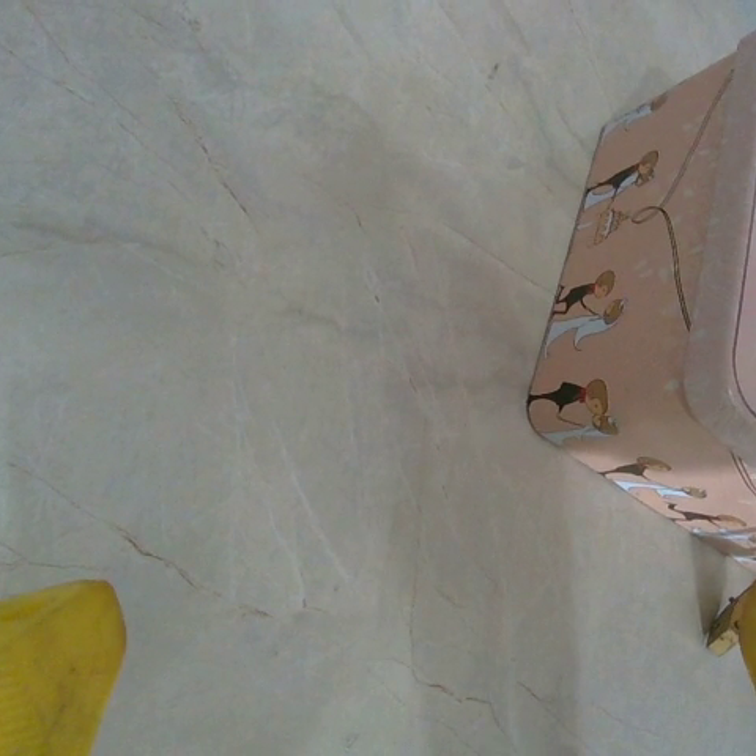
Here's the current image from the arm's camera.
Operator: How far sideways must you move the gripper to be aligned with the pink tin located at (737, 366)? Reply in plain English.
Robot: About 9.2 cm right, I think.
